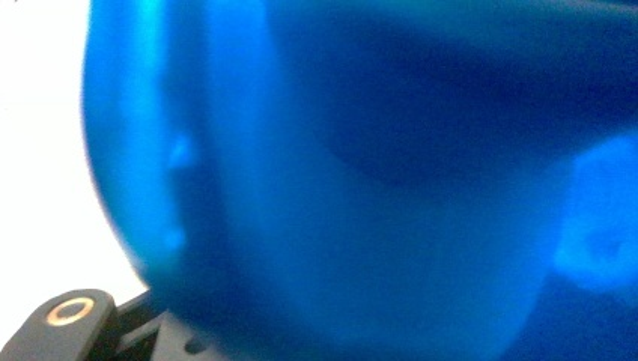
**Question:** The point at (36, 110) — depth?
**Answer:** Around 244 millimetres

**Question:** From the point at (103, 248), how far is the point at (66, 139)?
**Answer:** Around 94 millimetres

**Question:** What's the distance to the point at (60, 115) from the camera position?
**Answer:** Around 241 millimetres

